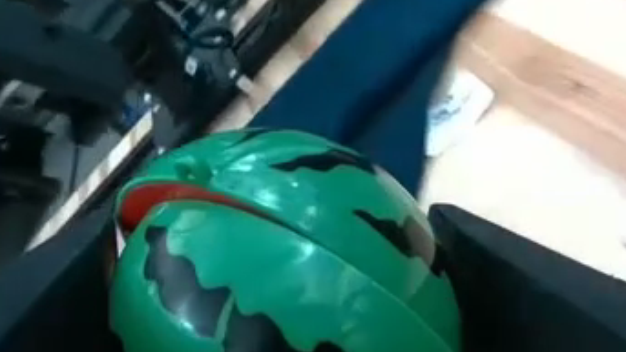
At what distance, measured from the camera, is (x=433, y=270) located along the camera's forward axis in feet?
0.285

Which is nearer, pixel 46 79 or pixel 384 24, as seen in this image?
pixel 46 79

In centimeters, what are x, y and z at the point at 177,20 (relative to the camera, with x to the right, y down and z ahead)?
(-13.3, -15.3, 56.2)

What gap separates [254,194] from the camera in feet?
0.261

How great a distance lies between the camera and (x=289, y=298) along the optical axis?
71 millimetres

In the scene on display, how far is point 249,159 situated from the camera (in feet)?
0.277

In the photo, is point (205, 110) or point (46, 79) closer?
point (46, 79)

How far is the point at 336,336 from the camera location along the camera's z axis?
0.070 m

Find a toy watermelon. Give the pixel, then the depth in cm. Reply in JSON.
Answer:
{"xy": [272, 276], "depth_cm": 7.2}

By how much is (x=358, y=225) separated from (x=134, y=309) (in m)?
0.031

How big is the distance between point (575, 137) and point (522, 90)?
47 millimetres

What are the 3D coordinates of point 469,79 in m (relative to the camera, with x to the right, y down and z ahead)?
(0.089, -0.057, 0.358)

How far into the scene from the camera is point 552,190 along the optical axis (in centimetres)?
28.2

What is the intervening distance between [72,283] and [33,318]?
0.47 inches

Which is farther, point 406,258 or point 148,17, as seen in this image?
point 148,17

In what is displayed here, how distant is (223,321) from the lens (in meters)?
0.071

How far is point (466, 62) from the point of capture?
0.370m
